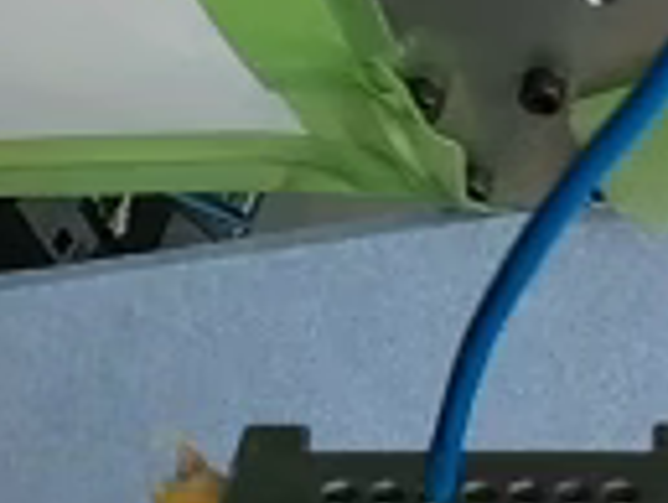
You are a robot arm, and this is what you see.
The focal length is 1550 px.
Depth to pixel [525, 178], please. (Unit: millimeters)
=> 369mm.
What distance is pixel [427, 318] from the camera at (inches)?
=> 16in.
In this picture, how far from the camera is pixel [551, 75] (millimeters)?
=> 338mm.
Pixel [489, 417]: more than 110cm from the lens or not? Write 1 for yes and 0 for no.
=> 0
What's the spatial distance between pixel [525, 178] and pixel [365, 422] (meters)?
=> 0.11m.
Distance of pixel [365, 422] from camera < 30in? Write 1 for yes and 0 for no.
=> 1
